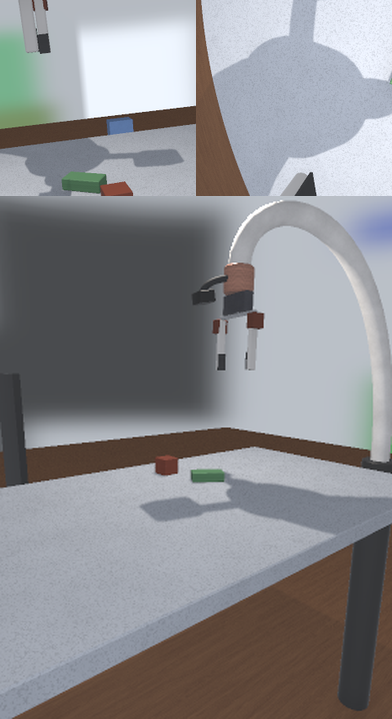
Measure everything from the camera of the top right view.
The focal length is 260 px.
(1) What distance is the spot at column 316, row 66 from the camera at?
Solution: Roughly 39.8cm.
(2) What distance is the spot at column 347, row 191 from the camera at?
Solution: Roughly 42.0cm.
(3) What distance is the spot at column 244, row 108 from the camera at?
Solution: Roughly 46.9cm.
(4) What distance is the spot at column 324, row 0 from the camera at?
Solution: Roughly 37.4cm.
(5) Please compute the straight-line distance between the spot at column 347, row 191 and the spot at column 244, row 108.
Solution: It's about 23.4cm.
